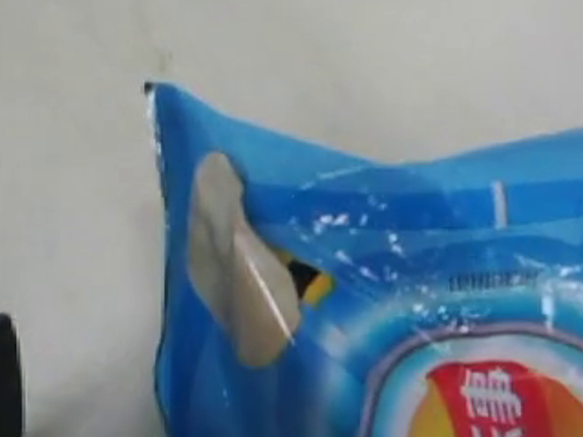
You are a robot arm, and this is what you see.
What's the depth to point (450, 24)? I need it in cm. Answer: 23.0 centimetres
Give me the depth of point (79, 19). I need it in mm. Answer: 211 millimetres
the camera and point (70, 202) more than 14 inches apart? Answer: No
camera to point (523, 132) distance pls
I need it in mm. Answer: 226 millimetres
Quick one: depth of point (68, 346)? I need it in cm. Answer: 19.0 centimetres
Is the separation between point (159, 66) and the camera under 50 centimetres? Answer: Yes
